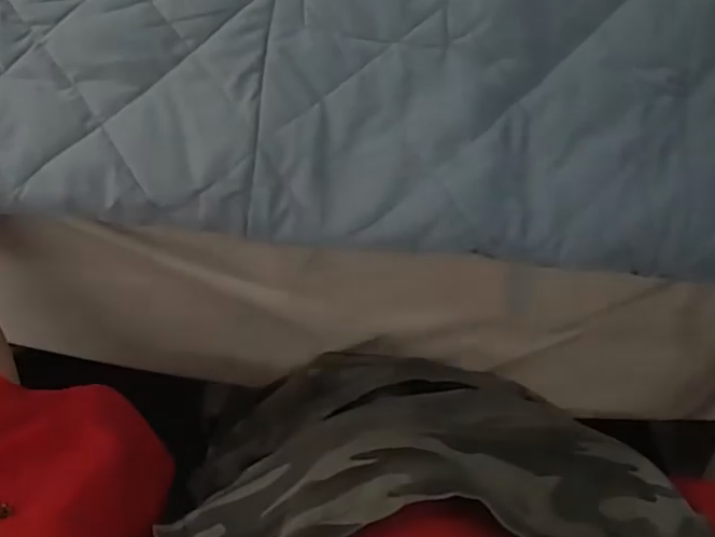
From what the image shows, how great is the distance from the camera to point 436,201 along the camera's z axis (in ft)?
1.769

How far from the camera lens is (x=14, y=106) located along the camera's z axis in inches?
20.67

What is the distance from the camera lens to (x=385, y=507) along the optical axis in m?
0.237

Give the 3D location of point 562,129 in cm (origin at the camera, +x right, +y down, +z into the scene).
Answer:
(17.7, -10.5, 53.0)

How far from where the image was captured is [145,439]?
385 millimetres

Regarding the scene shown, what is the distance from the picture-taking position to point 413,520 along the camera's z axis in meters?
0.230

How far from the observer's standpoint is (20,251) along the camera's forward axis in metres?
0.590

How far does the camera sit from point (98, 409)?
0.377m

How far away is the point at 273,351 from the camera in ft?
1.973

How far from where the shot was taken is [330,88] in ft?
1.746
